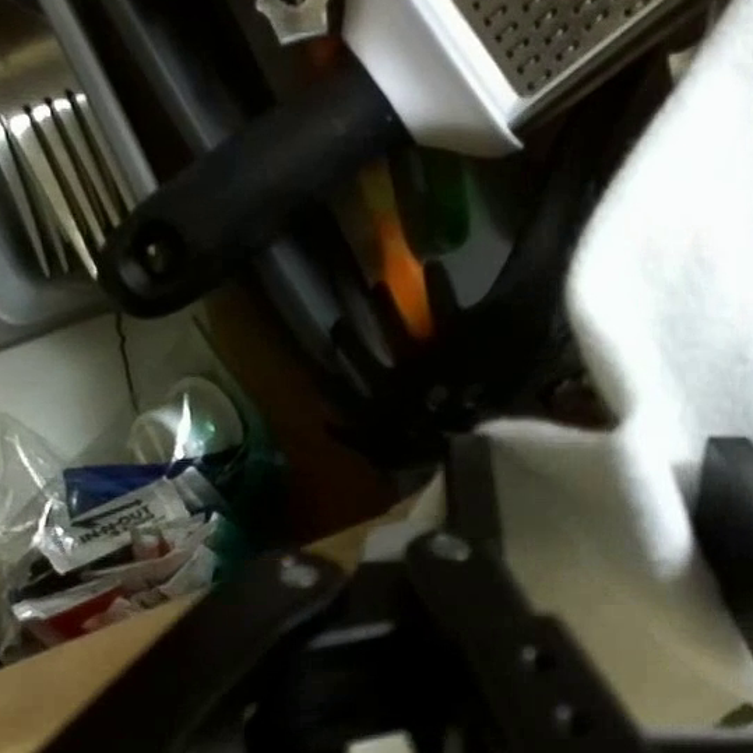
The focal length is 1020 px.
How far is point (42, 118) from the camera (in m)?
0.289
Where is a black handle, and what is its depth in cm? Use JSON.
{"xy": [211, 220], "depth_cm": 26.8}
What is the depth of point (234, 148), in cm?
27.1
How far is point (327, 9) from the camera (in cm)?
26.3
